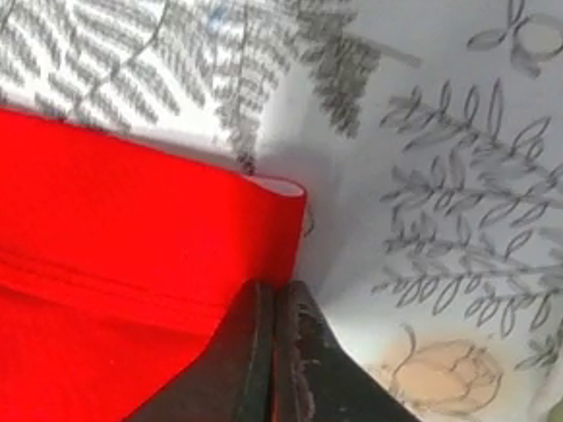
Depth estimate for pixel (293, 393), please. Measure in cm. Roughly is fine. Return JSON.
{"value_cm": 9}

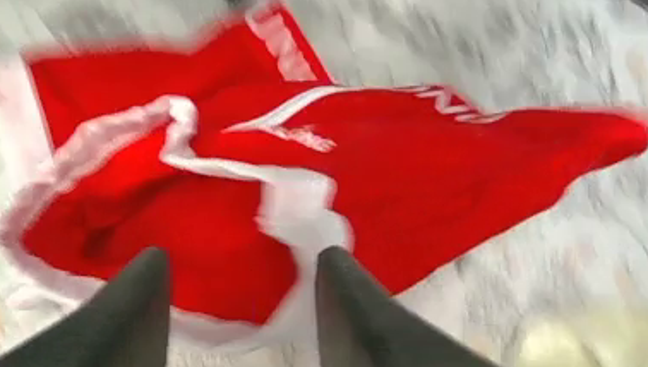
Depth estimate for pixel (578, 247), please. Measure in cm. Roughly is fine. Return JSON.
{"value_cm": 45}

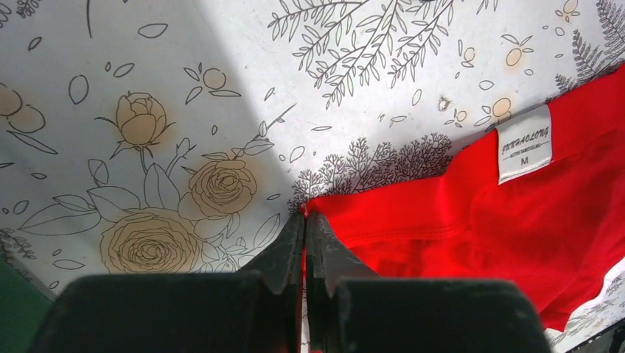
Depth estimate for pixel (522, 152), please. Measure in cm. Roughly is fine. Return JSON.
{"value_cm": 17}

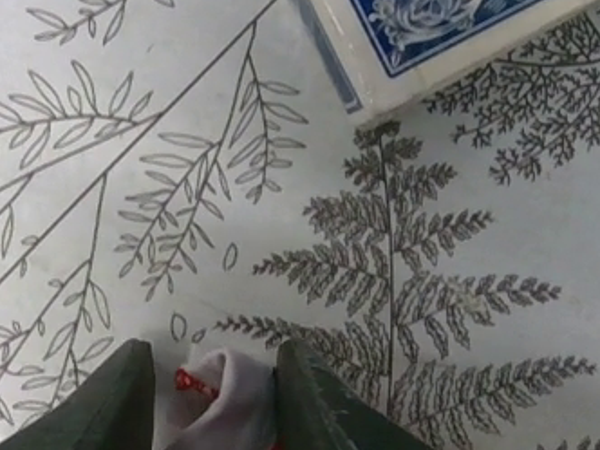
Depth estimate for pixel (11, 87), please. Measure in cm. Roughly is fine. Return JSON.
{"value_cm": 14}

